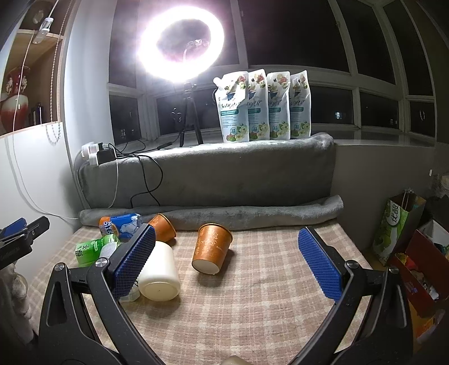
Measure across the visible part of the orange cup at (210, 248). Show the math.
Physical size ≈ 6.0 cm
Edge pixels: (196, 243), (226, 255)
Size in the image = √((226 − 196)² + (255 − 243)²) = 32 px
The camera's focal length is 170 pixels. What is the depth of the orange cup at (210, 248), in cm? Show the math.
Depth = focal length × physical size ÷ size in the image = 170 × 6.0 ÷ 32 = 31.9 cm
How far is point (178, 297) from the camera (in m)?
0.242
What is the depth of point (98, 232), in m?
0.427
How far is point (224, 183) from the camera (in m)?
0.442
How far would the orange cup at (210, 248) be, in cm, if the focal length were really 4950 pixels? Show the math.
Depth = focal length × physical size ÷ size in the image = 4950 × 6.0 ÷ 32 = 928.1 cm
